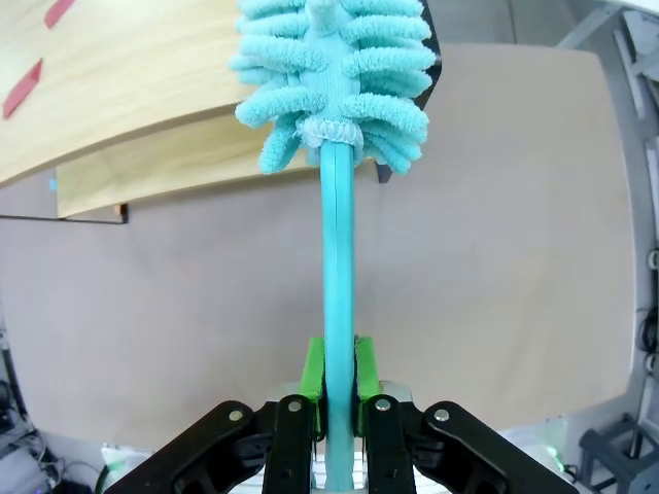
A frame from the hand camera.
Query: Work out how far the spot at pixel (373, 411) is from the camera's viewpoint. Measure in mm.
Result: That's 103 mm.
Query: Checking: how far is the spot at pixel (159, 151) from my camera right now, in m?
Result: 0.356 m, roughly.
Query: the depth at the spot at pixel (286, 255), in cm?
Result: That's 51.4 cm.
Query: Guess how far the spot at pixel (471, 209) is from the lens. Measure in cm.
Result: That's 49.6 cm.
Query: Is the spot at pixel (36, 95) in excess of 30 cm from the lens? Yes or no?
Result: no
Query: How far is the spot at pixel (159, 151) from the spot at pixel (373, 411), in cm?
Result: Looks like 35.6 cm.
